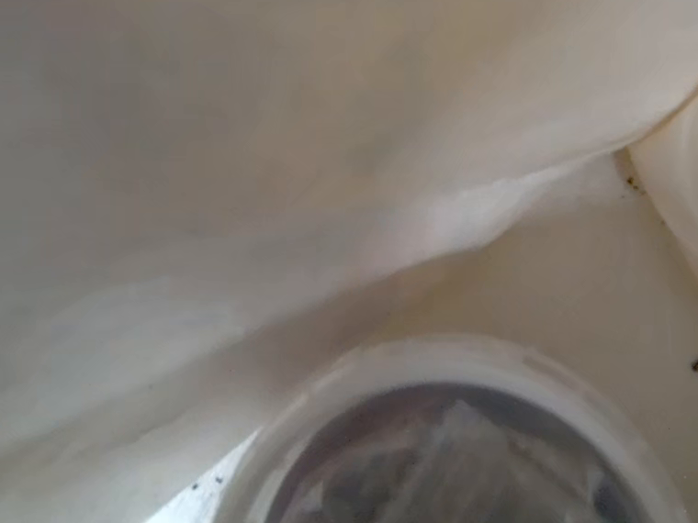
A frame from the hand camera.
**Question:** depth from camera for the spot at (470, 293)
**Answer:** The spot at (470, 293) is at a depth of 15.8 cm.

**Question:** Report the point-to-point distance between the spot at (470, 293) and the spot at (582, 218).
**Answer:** Between the spot at (470, 293) and the spot at (582, 218), the distance is 3.5 cm.

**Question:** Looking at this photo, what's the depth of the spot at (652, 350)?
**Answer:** Looking through the camera, the spot at (652, 350) is about 14.0 cm away.

